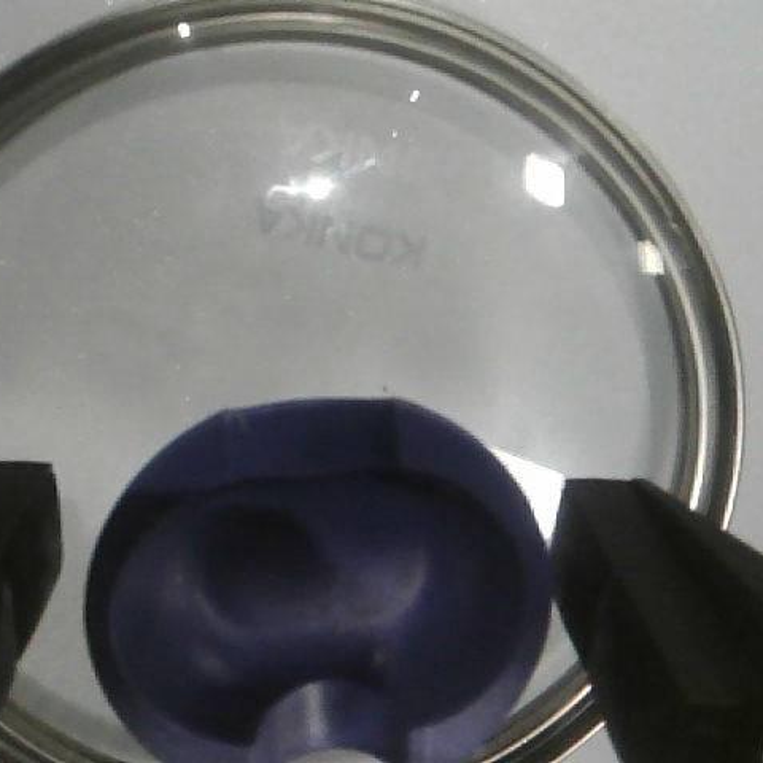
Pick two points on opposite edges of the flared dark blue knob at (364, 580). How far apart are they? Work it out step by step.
Physical span ≈ 6.0 cm
Edges: (88, 580), (550, 580)
Apparent span = 550 - 88 = 462 px
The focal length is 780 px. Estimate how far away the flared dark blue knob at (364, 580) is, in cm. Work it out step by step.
Distance from the camera = focal length × physical span / apparent span = 780 × 6.0 / 462 = 10.1 cm
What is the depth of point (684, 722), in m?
0.070
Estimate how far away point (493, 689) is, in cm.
10.6
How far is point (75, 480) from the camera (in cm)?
15.7
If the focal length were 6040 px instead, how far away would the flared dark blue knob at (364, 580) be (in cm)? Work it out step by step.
Distance from the camera = focal length × physical span / apparent span = 6040 × 6.0 / 462 = 78.4 cm
